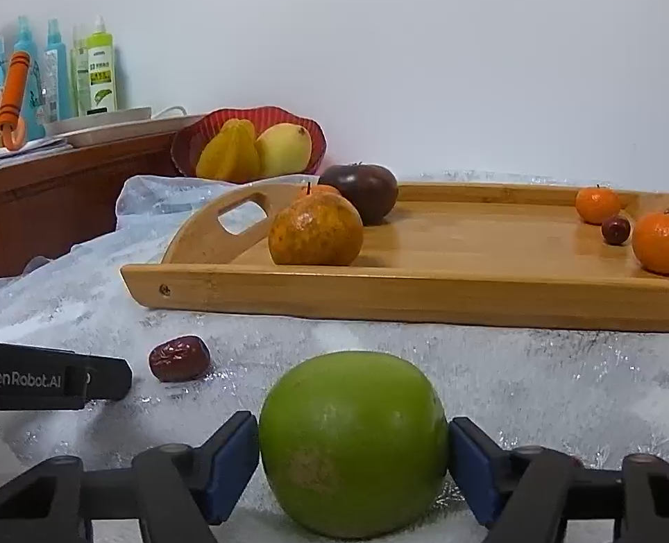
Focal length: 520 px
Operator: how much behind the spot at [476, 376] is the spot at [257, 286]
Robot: 5.9 cm.
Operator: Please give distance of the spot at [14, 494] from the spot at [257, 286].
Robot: 20.4 cm.
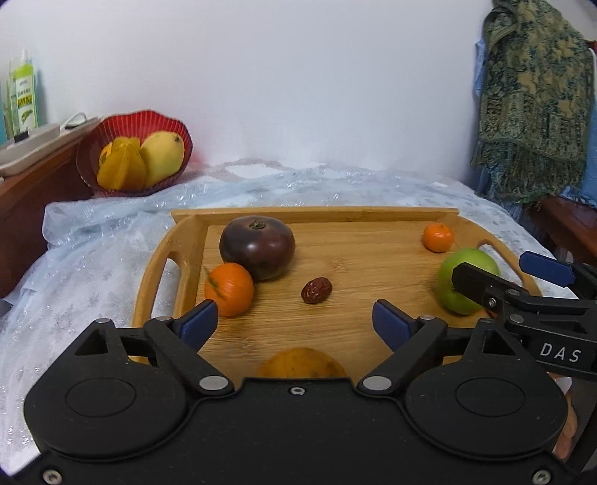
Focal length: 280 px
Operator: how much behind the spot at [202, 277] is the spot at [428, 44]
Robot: 24.6 cm.
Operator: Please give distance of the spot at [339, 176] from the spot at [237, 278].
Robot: 34.5 cm.
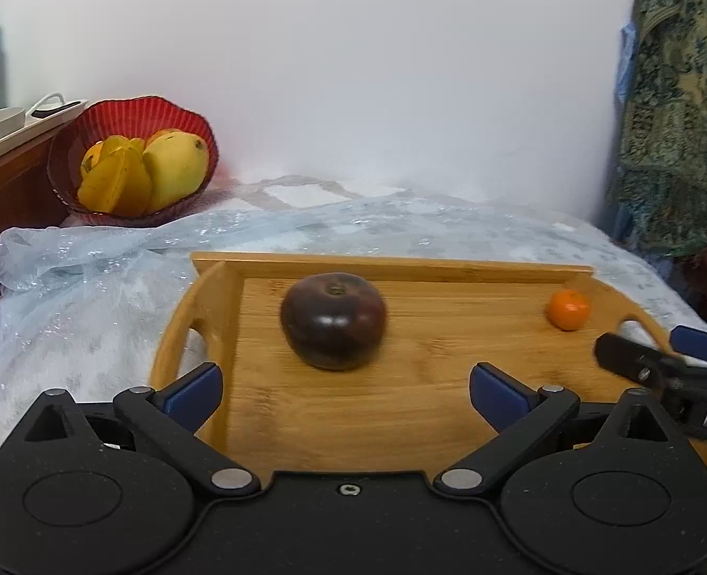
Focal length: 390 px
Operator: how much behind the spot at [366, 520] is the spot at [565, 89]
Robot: 49.3 cm.
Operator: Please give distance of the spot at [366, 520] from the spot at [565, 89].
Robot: 72.1 cm.
